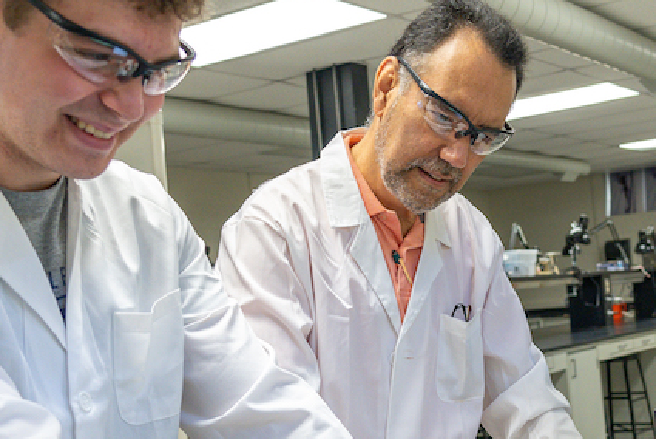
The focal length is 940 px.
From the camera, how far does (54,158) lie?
0.95 m

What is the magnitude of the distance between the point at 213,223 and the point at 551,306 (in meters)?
3.38

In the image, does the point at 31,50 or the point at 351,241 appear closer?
the point at 31,50

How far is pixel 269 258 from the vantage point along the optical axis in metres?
1.45

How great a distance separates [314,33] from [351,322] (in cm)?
367

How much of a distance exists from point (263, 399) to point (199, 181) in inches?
306

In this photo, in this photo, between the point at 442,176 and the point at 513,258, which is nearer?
the point at 442,176

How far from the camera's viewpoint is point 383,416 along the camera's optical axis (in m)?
1.46

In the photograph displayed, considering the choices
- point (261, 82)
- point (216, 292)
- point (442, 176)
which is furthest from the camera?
point (261, 82)

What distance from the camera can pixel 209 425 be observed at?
1106 millimetres

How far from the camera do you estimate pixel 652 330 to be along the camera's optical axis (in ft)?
19.4

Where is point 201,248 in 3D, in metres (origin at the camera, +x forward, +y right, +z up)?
(1.23, -0.16, -0.04)

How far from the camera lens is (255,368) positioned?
114cm

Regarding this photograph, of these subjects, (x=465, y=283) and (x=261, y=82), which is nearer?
(x=465, y=283)

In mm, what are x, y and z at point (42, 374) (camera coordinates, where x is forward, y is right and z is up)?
(991, -291, -161)

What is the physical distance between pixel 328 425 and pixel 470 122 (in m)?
0.55

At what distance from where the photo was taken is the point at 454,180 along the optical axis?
1.48 metres

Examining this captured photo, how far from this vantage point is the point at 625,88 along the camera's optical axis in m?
6.59

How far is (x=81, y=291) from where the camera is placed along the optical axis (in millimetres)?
1049

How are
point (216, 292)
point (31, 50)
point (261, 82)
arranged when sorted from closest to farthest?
point (31, 50) → point (216, 292) → point (261, 82)

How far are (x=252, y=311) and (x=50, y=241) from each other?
384mm

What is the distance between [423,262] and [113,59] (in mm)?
763

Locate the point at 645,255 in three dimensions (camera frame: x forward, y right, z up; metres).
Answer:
(7.48, 2.62, -0.30)
